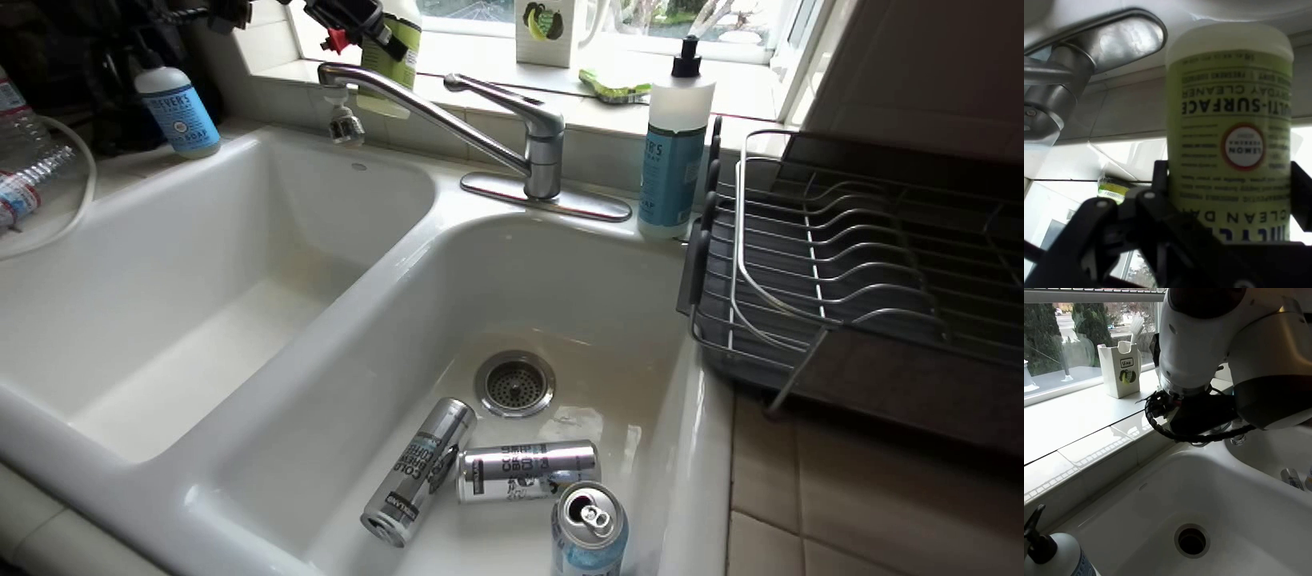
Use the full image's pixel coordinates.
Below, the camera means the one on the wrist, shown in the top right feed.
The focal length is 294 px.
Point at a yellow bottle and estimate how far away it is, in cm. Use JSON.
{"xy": [1231, 112], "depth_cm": 12.7}
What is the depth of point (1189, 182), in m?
0.132
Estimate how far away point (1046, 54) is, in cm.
36.1
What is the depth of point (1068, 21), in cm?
31.8
